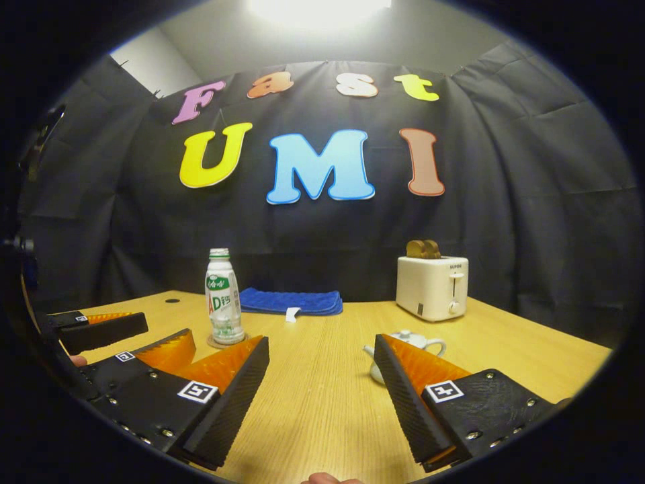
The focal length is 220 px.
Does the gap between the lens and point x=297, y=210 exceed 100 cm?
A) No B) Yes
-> A
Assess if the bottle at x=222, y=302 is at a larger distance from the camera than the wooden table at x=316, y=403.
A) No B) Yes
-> B
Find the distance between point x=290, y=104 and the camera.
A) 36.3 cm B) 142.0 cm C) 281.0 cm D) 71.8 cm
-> D
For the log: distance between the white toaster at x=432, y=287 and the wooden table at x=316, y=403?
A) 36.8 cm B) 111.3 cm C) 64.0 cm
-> A
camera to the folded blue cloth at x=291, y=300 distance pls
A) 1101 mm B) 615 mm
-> B
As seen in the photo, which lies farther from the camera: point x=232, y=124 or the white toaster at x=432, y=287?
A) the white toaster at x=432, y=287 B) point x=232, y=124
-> B
